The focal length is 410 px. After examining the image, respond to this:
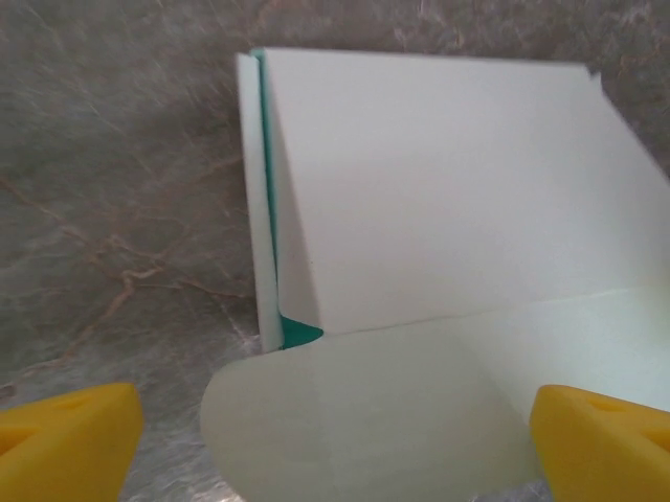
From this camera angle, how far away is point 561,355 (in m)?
0.11

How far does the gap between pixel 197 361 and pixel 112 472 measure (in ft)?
0.27

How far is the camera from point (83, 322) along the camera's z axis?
15.5 centimetres

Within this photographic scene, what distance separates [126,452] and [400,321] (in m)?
0.07

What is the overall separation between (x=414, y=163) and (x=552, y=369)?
0.07m

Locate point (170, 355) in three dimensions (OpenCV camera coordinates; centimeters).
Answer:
(-6.4, 4.1, 16.3)

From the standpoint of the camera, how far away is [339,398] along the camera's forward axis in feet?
0.32

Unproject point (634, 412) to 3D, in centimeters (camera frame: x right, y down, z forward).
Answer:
(5.6, 3.0, 7.5)

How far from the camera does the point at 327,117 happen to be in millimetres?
138

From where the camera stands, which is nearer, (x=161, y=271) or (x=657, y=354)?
(x=657, y=354)

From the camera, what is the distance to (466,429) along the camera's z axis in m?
0.10

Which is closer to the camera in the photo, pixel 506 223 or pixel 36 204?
pixel 506 223

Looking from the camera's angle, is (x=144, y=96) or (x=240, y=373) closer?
(x=240, y=373)

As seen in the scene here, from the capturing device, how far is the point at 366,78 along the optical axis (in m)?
0.15

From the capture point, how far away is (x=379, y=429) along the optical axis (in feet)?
0.31

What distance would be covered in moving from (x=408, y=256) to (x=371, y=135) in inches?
1.81

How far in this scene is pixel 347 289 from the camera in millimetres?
111
